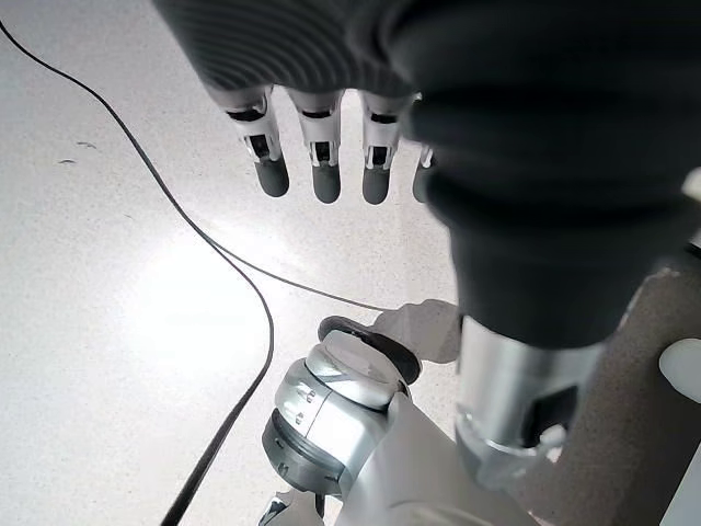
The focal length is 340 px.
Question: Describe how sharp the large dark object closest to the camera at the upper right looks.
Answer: Blurry and out of focus

Question: Depth estimate for the floor at (133, 273), please.
Answer: Somewhere near 65.1 cm.

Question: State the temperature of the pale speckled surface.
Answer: I can't tell its temperature from a photo.

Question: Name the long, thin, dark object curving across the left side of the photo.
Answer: A black cable

